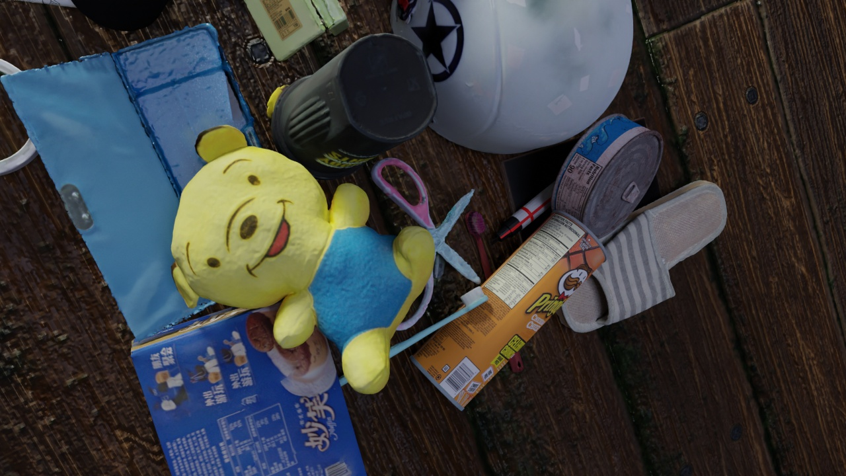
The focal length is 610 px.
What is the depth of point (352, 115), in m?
0.44
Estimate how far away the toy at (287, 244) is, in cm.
49.3
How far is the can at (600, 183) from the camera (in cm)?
64.8
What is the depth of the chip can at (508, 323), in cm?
62.3
